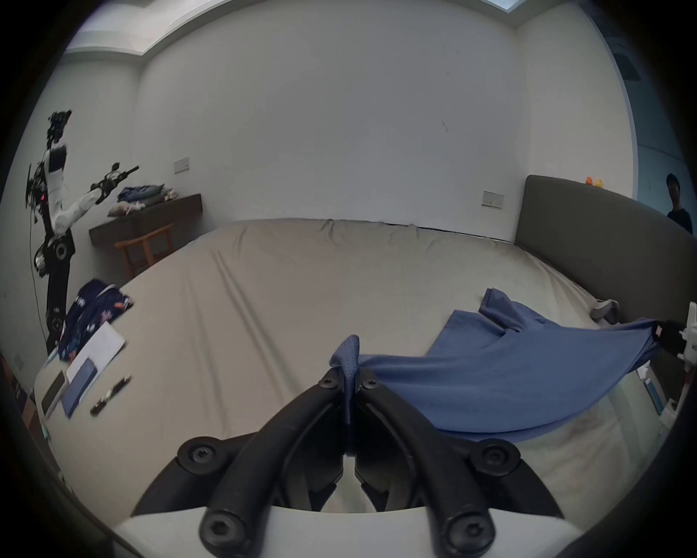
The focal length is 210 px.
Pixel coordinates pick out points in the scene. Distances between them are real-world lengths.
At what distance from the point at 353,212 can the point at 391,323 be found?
912 millimetres

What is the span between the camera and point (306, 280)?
22.25 inches

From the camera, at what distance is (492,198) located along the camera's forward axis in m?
1.05

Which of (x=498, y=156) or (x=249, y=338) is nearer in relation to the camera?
(x=249, y=338)

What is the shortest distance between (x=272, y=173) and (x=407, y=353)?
1.21 meters

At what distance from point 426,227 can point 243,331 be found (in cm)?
115.0

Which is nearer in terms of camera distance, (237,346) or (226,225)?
(237,346)

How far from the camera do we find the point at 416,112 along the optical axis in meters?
0.87

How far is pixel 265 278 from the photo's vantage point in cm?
56.8

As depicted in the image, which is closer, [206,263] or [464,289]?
[464,289]

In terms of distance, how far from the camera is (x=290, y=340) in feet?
1.19

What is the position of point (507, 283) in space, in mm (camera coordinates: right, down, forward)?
(560, 11, 594)

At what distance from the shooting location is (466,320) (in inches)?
16.36

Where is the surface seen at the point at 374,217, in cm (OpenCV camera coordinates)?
(15.2, -37.5, 118.8)

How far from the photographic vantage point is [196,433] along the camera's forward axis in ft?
0.59

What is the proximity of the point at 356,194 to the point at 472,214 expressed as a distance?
744 mm

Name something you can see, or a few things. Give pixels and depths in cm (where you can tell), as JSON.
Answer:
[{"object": "stand", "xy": [58, 291]}, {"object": "shirt", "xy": [509, 378], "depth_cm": 27.0}]

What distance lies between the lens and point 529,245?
3.157ft
